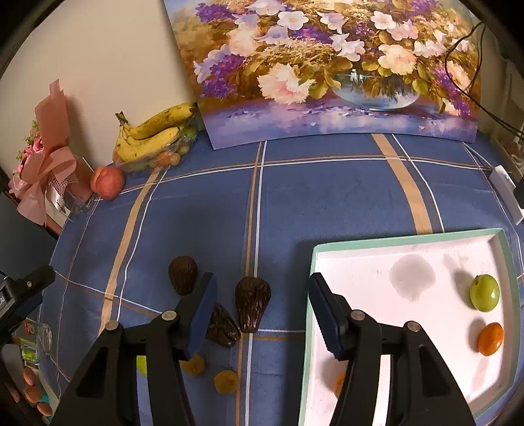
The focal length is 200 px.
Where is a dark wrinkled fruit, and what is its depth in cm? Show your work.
Location: (253, 292)
Endpoints: (235, 304), (267, 304)
Apparent span = 267 - 235 = 32 px
Actual span ≈ 2.9 cm
Depth = focal length × actual span / apparent span = 200 × 2.9 / 32 = 18.1 cm
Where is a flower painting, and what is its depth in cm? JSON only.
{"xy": [271, 68], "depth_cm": 23.8}
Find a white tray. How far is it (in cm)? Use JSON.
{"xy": [399, 280], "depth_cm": 16.5}
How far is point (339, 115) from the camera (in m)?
0.279
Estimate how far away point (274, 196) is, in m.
0.256
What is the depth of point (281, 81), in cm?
25.2
